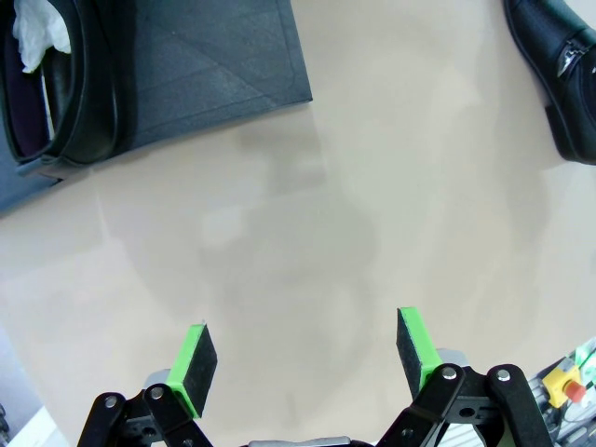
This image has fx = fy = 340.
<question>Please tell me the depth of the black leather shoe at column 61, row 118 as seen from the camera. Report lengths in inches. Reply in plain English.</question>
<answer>The distance from the camera to the black leather shoe at column 61, row 118 is 5.5 inches.</answer>
